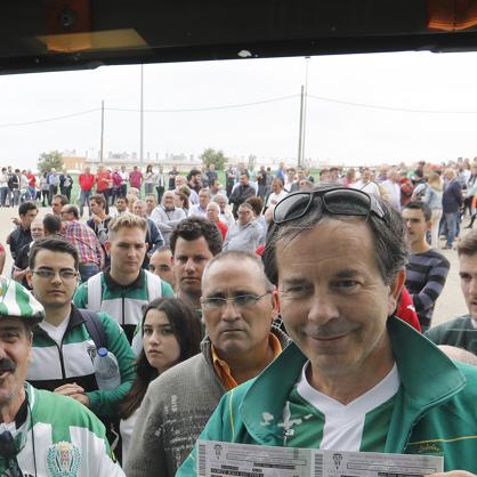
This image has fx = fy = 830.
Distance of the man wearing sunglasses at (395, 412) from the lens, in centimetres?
116.4 cm
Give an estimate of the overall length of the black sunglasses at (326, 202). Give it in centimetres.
14.6 cm
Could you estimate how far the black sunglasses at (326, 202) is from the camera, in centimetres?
108.9 cm
